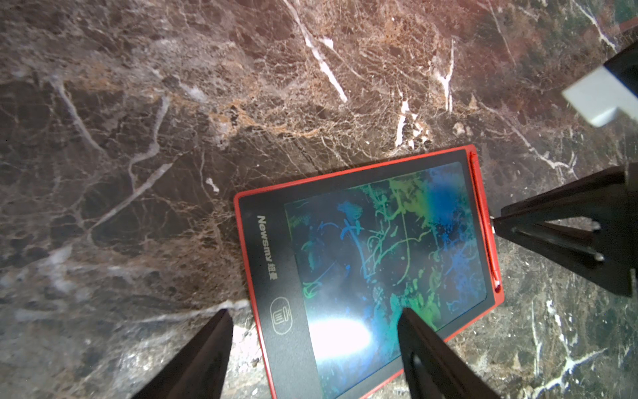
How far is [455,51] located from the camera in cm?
21.5

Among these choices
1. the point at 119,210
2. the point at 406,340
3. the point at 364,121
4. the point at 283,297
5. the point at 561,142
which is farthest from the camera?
the point at 561,142

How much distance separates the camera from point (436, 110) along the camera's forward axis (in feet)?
0.656

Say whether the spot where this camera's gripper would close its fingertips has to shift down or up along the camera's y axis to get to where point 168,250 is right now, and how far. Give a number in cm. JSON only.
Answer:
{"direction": "up", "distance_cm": 2.3}

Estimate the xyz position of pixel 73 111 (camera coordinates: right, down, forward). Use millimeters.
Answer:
(-114, -36, 106)

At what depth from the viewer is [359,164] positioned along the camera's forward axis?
0.541 feet

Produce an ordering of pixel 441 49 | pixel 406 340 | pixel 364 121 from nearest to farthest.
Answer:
pixel 406 340 → pixel 364 121 → pixel 441 49

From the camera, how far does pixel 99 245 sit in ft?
0.348

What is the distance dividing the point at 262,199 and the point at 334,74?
10.0cm

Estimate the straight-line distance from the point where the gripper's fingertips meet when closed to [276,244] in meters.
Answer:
0.051

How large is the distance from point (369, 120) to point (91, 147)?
16.5cm

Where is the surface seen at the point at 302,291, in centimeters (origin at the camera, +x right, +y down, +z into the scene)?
(-0.7, 5.7, 13.9)

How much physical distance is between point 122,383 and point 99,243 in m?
0.063

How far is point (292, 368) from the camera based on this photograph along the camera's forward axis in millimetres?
135

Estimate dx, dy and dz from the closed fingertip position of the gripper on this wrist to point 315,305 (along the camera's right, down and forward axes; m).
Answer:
(0.001, 0.016, 0.046)

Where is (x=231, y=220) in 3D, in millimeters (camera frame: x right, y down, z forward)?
(-48, 14, 129)

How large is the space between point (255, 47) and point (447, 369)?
171mm

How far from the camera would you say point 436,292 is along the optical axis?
17.9cm

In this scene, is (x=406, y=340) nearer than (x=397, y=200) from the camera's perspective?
Yes

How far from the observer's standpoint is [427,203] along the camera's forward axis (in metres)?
0.182

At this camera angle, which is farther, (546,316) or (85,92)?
(546,316)

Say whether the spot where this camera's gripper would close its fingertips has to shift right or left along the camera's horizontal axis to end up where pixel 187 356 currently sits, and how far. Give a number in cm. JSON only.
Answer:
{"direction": "left", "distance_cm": 3.9}

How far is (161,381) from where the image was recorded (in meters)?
0.060

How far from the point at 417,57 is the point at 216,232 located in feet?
0.684

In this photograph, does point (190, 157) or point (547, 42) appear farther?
point (547, 42)

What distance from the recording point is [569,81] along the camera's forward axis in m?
0.301

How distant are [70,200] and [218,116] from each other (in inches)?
3.05
